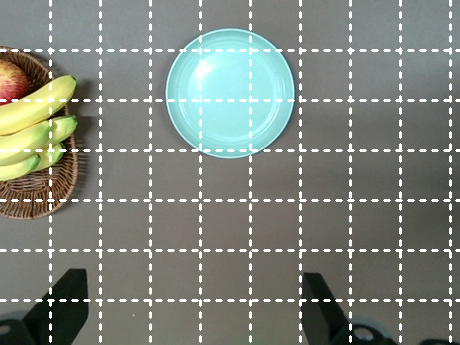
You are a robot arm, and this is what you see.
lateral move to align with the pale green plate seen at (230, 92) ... right by 0.03 m
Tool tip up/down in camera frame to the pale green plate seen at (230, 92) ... up
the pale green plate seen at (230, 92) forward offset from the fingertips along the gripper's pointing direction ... 0.43 m
